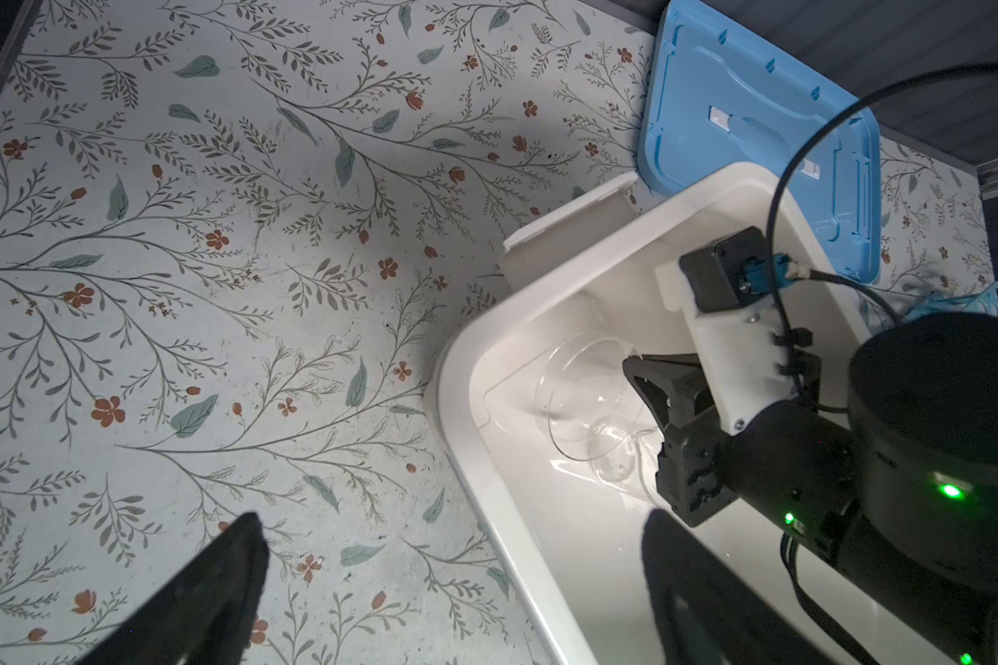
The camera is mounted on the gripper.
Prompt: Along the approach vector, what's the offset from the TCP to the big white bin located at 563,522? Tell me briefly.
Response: Approx. 17 centimeters.

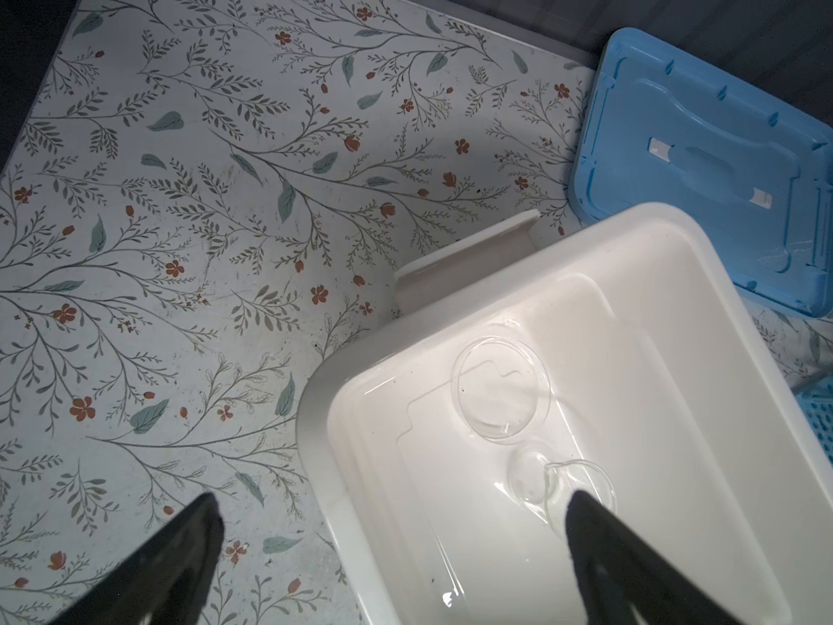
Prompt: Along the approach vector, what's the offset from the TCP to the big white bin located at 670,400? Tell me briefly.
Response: Approx. 12 centimeters.

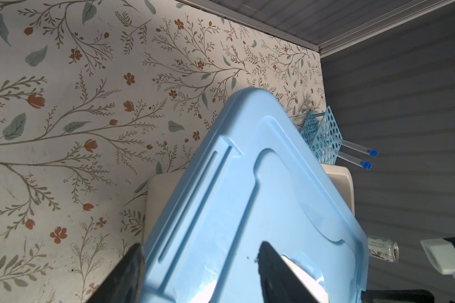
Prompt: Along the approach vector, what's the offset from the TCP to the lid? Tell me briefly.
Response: Approx. 6 centimeters.

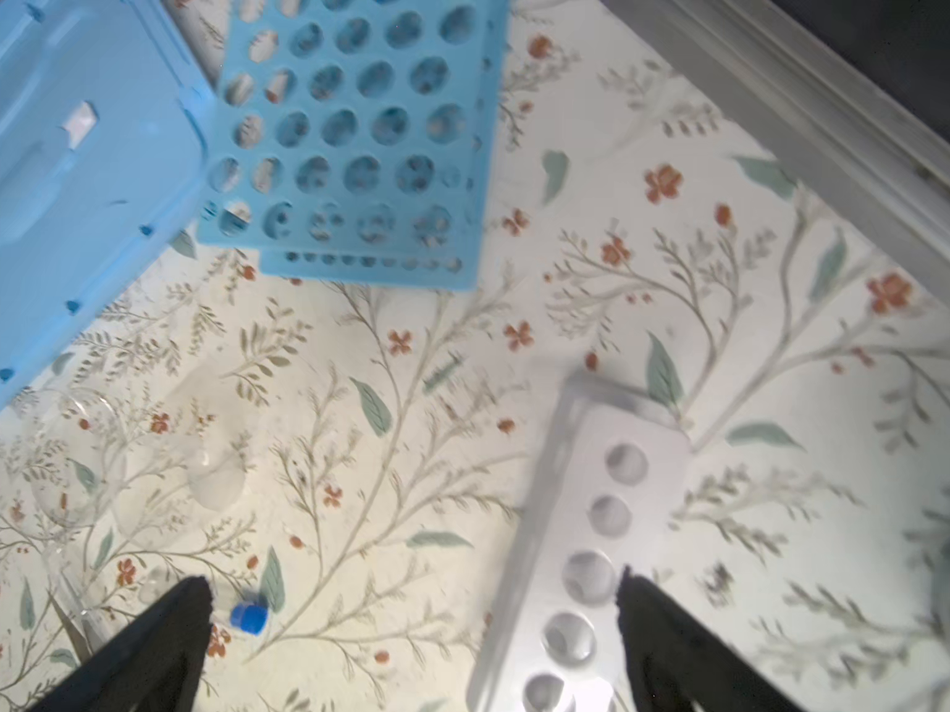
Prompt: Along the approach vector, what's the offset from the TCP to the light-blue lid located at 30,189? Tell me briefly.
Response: Approx. 27 centimeters.

